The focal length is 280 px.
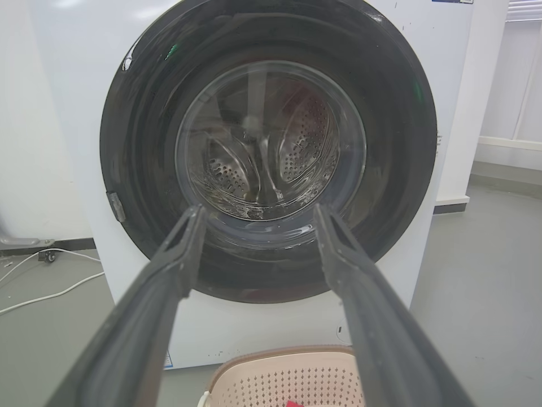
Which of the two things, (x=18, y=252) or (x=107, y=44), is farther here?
(x=18, y=252)

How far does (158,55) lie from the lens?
335 mm

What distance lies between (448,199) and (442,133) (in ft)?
3.12

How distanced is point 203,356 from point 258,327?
0.14 meters

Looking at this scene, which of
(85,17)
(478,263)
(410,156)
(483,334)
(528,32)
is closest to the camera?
(85,17)

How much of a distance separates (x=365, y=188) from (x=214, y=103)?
0.28 meters

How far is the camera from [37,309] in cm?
83.2

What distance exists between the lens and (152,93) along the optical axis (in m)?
0.36

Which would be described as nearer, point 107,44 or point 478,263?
point 107,44

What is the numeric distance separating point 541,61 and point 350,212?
5.796 feet

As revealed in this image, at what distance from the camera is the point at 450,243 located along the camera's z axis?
42.09 inches

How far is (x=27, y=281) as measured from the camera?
95.2cm

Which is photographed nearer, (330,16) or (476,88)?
(330,16)

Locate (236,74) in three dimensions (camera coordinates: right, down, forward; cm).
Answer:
(-5.0, -18.5, 39.2)

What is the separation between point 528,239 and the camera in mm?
1061

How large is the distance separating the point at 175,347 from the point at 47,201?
83.6 centimetres

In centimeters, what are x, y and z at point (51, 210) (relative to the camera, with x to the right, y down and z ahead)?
(-84.4, 2.6, 102.7)

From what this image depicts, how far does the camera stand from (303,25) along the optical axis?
34.1 centimetres

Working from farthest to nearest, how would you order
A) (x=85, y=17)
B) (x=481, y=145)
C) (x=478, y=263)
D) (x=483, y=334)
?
(x=481, y=145) → (x=478, y=263) → (x=483, y=334) → (x=85, y=17)

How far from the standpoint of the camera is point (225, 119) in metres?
0.44

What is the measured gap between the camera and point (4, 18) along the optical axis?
74.7 cm

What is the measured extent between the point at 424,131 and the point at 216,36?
32.1 centimetres

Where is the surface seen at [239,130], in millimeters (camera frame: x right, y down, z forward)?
(-54, -122, 458)
